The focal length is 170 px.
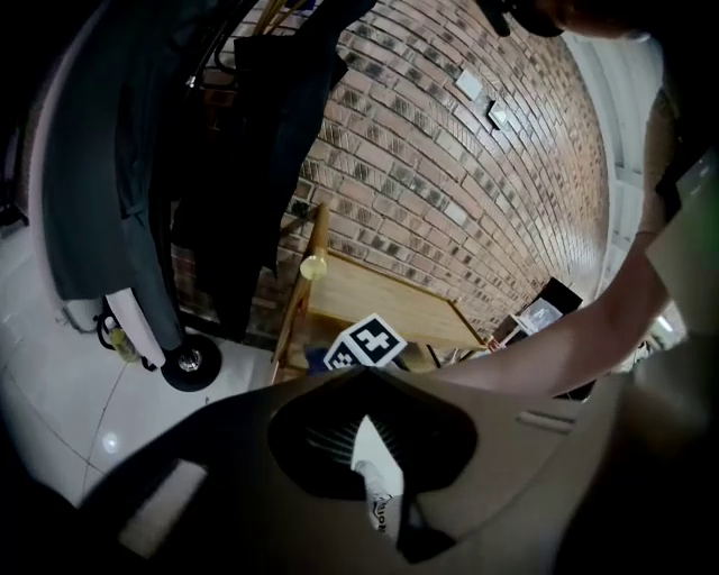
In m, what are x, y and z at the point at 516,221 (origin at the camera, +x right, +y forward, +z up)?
(0.748, 0.630, 0.318)

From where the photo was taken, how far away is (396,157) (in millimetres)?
435

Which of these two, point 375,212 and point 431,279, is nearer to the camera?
point 375,212

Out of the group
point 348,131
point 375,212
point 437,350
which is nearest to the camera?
point 348,131

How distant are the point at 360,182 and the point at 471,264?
0.633 m

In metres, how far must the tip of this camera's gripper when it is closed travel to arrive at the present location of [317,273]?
0.110

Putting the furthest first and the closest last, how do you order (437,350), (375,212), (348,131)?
(437,350) → (375,212) → (348,131)

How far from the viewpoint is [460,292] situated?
83.8 centimetres

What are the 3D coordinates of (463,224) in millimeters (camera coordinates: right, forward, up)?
(404, 602, 253)

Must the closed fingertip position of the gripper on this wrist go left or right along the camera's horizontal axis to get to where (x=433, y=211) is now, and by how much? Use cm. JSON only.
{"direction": "right", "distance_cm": 24.4}

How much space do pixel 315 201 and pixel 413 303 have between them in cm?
45.1

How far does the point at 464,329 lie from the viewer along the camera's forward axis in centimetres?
57.6

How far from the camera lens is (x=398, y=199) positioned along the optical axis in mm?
513

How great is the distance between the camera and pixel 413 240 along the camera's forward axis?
61.4 centimetres

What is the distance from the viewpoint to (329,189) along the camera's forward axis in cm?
46.2

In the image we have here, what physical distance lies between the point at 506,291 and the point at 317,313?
3.995 ft

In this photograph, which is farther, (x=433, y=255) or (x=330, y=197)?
(x=433, y=255)

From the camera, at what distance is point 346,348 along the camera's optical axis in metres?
0.209

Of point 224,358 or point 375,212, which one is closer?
point 375,212

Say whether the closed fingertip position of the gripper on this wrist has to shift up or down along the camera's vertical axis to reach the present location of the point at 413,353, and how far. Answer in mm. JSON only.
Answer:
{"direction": "down", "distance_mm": 227}

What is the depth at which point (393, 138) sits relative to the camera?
399mm

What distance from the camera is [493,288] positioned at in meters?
0.884

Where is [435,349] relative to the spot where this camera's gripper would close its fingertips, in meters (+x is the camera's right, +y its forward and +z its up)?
(0.522, 1.036, -0.411)

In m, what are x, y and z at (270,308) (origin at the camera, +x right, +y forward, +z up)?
(-0.401, 0.676, -0.093)

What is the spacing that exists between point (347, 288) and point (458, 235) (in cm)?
52.6

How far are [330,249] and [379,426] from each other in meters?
0.547

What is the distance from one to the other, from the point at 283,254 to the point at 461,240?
704 mm
